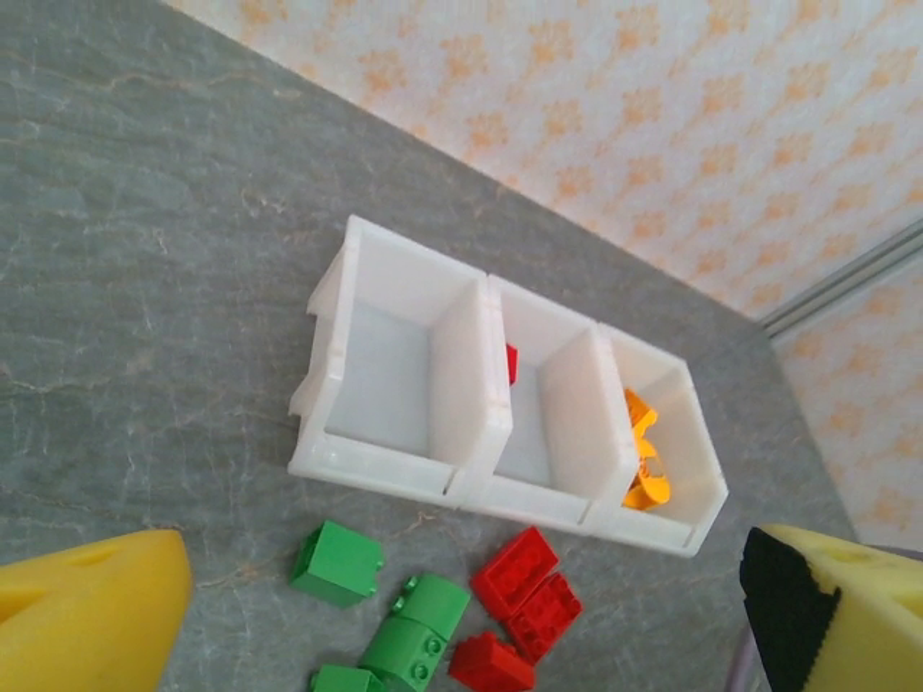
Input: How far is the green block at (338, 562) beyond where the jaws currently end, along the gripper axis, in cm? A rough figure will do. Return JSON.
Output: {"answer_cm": 16}
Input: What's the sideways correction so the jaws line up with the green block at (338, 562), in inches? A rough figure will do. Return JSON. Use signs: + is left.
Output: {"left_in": 3}
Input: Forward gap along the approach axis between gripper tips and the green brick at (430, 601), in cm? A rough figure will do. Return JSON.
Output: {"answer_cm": 17}
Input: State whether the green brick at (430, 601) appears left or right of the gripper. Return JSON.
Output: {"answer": "left"}
